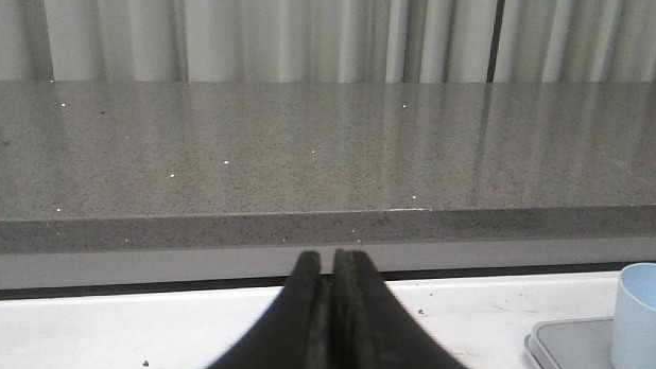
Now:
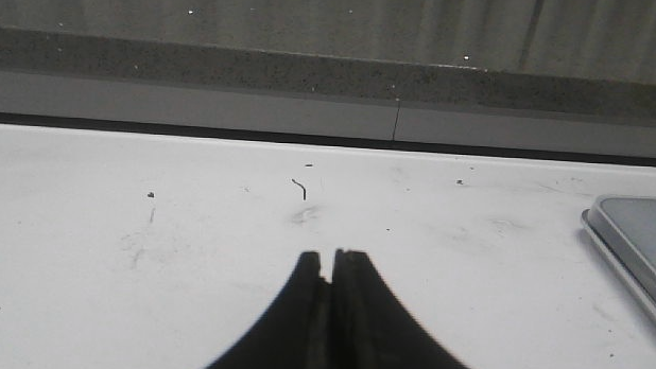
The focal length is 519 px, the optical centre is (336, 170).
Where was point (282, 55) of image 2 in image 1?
[254, 216]
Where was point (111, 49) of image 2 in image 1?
[104, 228]
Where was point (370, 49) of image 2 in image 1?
[331, 198]
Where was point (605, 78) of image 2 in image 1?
[534, 206]
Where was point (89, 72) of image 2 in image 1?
[85, 249]
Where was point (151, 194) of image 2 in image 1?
[146, 363]
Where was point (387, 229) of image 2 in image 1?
out of view
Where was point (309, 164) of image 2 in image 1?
hidden
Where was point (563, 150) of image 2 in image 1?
[510, 266]
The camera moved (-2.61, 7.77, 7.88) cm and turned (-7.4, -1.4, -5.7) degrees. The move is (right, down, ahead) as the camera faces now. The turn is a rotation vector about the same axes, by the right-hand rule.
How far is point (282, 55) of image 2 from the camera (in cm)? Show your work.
Match in image 1: (254, 216)
Lens distortion: small
With the camera's turn undone = (254, 216) rotated by (7.4, 1.4, 5.7) degrees = (266, 141)
Parallax in y = 141 − 55 = 86 px
Pixels from centre = 141 − 170 = -29 px
Depth = (focal length × move down − pixels from centre × move ahead) ÷ parallax = (519 × 7.77 − (-29) × 7.88) ÷ 86 = (4032.63 − (-228.52)) ÷ 86 = 4261.15 ÷ 86 = 49.5 cm
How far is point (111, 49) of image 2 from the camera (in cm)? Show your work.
Match in image 1: (104, 228)
Lens distortion: small
With the camera's turn undone = (104, 228) rotated by (7.4, 1.4, 5.7) degrees = (119, 138)
Parallax in y = 138 − 49 = 89 px
Pixels from centre = 138 − 170 = -32 px
Depth = (focal length × move down − pixels from centre × move ahead) ÷ parallax = (519 × 7.77 − (-32) × 7.88) ÷ 89 = (4032.63 − (-252.16)) ÷ 89 = 4284.79 ÷ 89 = 48.1 cm
